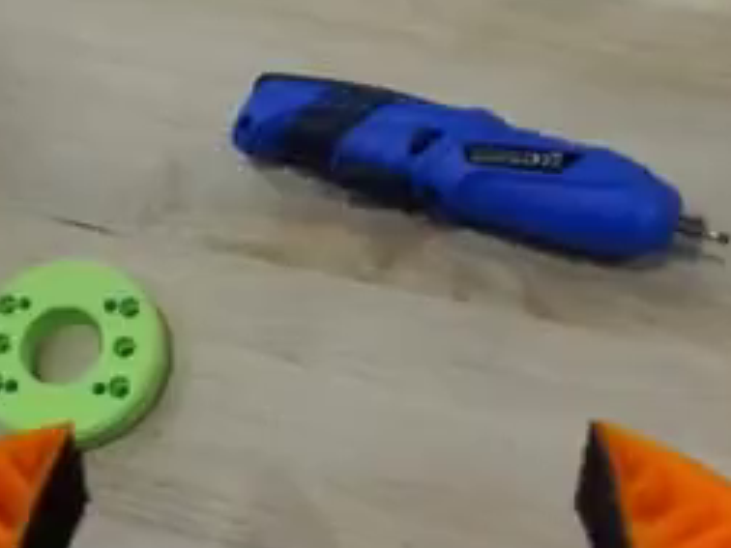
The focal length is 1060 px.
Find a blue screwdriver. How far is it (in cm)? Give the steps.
Pixel: (430, 158)
Endpoints: (246, 106), (730, 237)
Size in pixels = √((730 − 246)² + (237 − 106)²) = 501 px
Physical size ≈ 23.3 cm
Distance from the camera = focal length × physical size / size in pixels = 1060 × 23.3 / 501 = 49.3 cm
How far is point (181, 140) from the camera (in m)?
0.533
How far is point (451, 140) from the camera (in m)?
0.472
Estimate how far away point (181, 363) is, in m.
0.494
